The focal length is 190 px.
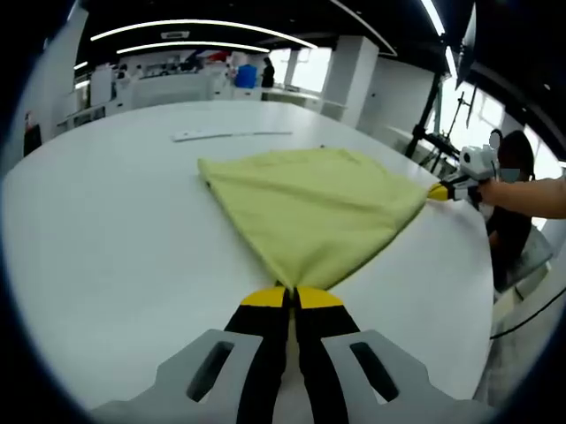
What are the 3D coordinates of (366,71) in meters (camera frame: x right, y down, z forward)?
(1.698, -3.063, 3.089)

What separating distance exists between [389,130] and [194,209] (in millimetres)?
2290

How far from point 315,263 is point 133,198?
215 mm

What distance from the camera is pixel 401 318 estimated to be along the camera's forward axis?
0.120 metres

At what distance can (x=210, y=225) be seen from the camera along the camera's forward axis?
16.7 centimetres

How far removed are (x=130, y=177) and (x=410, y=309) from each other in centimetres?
36.9

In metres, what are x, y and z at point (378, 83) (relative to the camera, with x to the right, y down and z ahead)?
(2.243, -3.169, 3.578)

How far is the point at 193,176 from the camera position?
22.5 cm

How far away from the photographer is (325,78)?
13.506ft

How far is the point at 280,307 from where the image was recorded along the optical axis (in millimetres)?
82

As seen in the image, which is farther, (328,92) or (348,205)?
(328,92)

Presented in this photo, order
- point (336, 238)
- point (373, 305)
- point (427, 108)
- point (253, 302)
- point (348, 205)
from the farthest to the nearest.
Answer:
point (427, 108)
point (348, 205)
point (336, 238)
point (373, 305)
point (253, 302)

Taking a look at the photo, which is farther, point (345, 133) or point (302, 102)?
point (302, 102)

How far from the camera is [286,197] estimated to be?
20.0 cm

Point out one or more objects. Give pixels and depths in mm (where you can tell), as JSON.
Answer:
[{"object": "white desk", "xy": [106, 238]}, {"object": "yellow garment", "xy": [309, 208], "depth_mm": 194}]

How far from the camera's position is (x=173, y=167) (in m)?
0.233

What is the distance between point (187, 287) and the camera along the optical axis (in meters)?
0.114

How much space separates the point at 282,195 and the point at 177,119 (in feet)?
1.503
